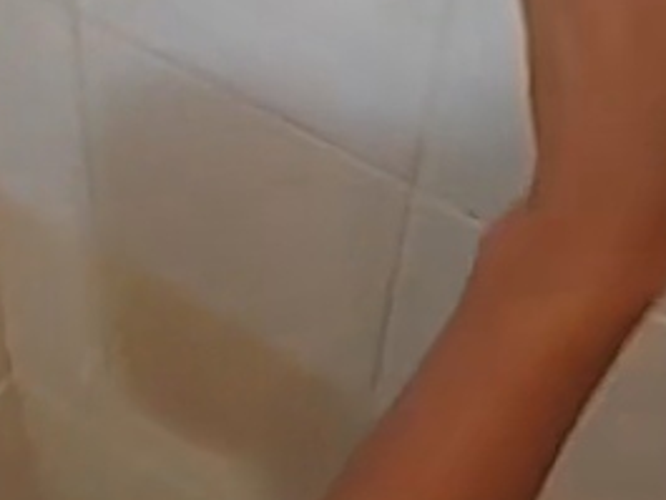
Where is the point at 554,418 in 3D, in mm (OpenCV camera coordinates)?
(70, 55, 483)

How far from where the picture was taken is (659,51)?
435 millimetres

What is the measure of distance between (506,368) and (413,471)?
1.75 inches

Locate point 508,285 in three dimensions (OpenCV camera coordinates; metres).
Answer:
(0.054, 0.012, 0.470)

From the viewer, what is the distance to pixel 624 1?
16.90 inches

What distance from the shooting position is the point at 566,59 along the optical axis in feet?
1.496

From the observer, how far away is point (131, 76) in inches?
29.75

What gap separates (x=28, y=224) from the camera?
0.970 m

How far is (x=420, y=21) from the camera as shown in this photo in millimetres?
610

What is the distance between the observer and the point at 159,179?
82.5 cm

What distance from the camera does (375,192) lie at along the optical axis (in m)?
0.716

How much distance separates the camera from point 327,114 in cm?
69.4

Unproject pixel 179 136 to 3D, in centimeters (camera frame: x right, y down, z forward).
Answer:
(-8.3, -6.1, 77.8)

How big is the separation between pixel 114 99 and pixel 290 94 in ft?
0.411

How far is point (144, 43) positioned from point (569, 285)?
329 mm
